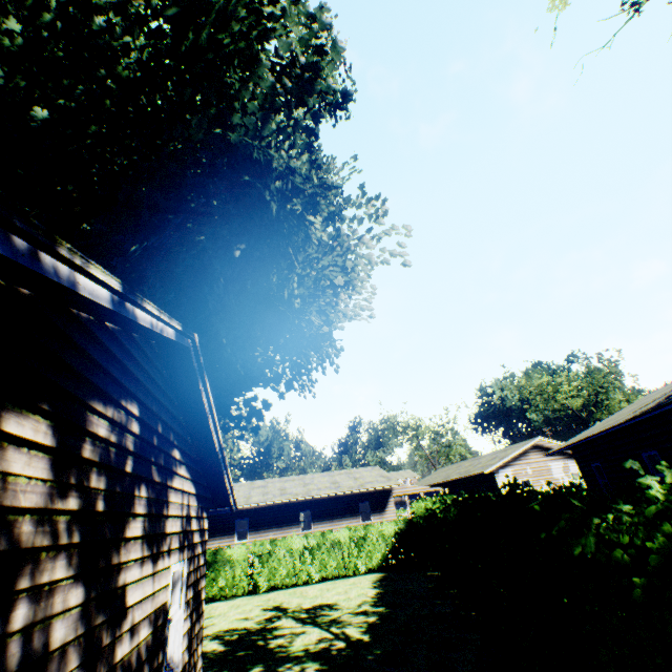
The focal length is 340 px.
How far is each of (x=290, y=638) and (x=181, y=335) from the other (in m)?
10.3

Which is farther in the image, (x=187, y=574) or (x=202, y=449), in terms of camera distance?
(x=202, y=449)

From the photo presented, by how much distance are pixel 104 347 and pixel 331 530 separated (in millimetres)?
19008

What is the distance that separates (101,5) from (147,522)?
34.3 ft

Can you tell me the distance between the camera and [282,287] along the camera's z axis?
32.9 feet

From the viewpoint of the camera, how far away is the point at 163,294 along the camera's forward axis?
43.1 ft

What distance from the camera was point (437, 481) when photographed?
121 ft

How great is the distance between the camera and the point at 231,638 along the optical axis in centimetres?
1059

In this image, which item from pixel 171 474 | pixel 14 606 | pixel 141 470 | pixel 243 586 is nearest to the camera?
pixel 14 606

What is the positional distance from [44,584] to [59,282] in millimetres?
2329

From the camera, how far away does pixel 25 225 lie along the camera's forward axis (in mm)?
1659

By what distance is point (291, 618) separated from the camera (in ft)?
38.6

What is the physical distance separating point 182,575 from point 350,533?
14.3m

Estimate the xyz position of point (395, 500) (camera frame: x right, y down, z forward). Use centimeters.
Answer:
(1392, 3854, 7881)

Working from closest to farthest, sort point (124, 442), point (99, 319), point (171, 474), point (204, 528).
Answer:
point (99, 319)
point (124, 442)
point (171, 474)
point (204, 528)

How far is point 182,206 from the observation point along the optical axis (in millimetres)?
10789

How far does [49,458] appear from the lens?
2.68 metres

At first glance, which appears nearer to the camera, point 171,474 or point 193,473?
point 171,474

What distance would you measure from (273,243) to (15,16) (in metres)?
10.2

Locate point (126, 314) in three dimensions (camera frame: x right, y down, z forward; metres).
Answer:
(-1.86, -0.19, 2.98)

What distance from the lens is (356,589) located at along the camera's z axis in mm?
14672

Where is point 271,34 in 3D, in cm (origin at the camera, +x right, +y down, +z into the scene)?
(-166, -774, 862)

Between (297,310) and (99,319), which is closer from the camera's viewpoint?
(99,319)
